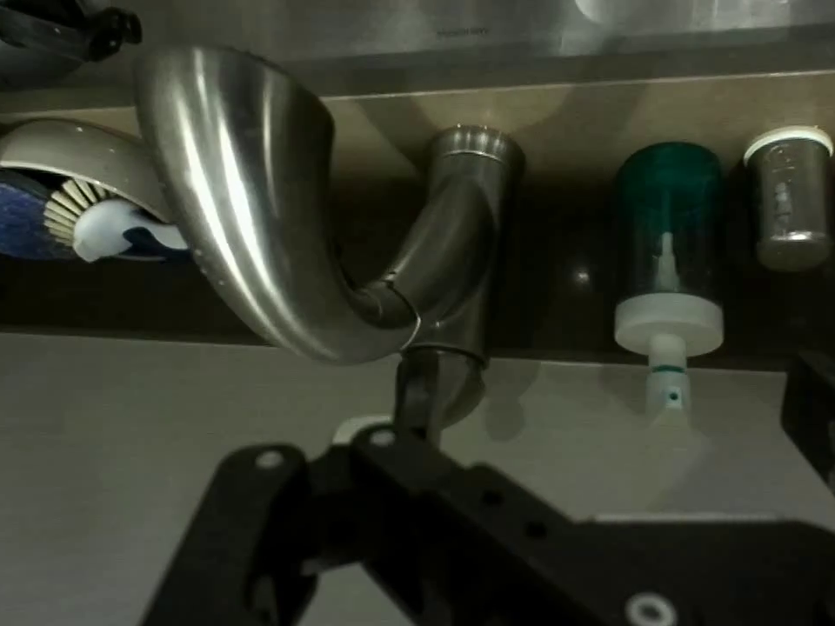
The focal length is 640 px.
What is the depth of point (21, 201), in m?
0.43
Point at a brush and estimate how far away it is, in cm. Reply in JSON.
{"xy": [113, 231], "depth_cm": 44.8}
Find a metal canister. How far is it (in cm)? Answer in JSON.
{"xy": [793, 196], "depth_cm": 34.3}
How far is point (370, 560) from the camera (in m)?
0.12
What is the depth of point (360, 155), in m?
0.42
